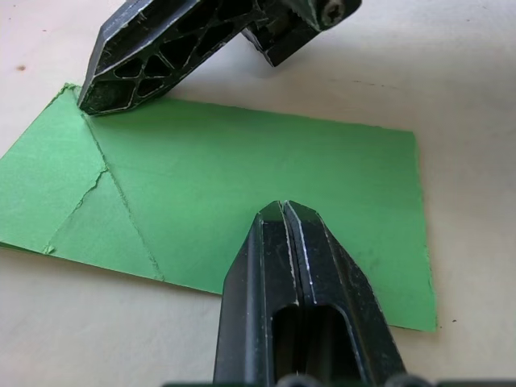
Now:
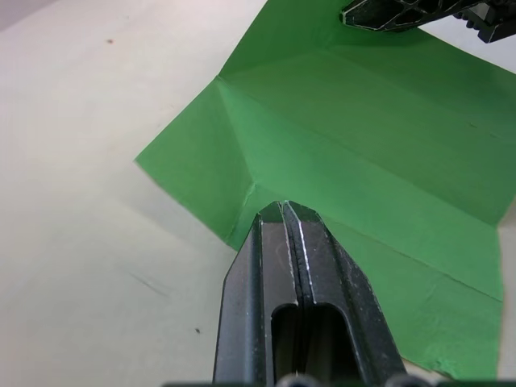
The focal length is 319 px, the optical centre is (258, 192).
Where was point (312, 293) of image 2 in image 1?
on the gripper
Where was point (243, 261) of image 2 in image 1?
on the gripper
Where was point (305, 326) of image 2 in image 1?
on the gripper
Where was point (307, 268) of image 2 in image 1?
on the gripper
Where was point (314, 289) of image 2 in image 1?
on the gripper
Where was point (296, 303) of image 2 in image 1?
on the gripper
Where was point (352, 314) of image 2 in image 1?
on the gripper
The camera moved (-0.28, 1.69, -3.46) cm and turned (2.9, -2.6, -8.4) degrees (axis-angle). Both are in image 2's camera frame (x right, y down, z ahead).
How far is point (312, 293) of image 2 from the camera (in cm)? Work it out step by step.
Same point in image 1: it moves with the camera, so can't triangulate
Estimated depth ≈ 6.0 cm
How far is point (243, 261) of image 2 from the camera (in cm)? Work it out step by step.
Same point in image 1: it moves with the camera, so can't triangulate
Estimated depth ≈ 6.7 cm
